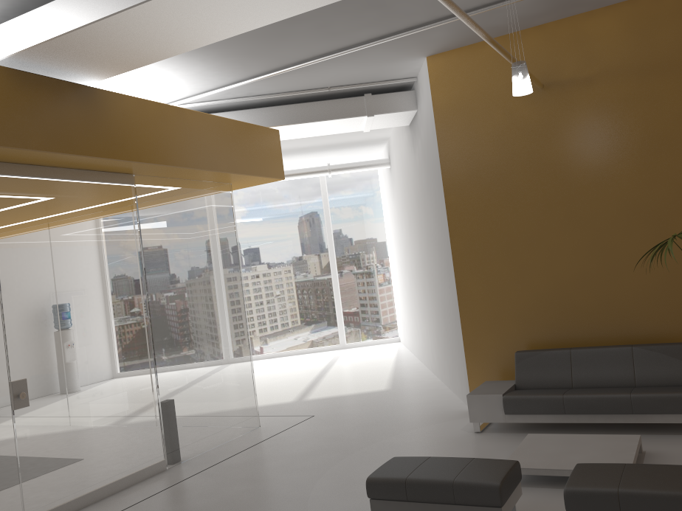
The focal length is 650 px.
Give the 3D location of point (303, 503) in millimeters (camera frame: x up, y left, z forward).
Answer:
(-2120, 318, 5617)

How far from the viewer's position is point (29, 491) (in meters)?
5.80

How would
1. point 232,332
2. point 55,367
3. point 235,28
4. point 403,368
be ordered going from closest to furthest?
point 235,28 < point 55,367 < point 232,332 < point 403,368

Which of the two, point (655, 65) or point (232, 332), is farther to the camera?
point (232, 332)

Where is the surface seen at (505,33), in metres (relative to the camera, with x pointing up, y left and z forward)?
(2.65, -1.96, 7.77)

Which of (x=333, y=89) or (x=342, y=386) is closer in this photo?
(x=333, y=89)

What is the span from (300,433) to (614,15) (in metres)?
6.08

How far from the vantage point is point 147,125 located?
687cm

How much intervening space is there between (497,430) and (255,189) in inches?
416

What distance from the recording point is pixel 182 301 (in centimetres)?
774

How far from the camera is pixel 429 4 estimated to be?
659cm

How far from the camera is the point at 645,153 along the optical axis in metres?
7.13

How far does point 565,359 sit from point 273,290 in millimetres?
9907

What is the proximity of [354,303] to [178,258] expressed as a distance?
888cm

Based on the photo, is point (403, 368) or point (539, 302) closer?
point (539, 302)

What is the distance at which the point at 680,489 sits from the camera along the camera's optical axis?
3841 millimetres

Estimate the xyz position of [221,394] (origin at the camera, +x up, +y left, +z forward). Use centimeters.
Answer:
(-172, 148, 815)

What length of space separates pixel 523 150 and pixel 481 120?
0.64 m

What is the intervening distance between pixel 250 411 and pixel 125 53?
4.85 metres

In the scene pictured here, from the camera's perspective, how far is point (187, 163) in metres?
7.35

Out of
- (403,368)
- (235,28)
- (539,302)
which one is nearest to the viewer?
(235,28)

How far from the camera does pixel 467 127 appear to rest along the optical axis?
807 cm

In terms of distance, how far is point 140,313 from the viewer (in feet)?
23.5
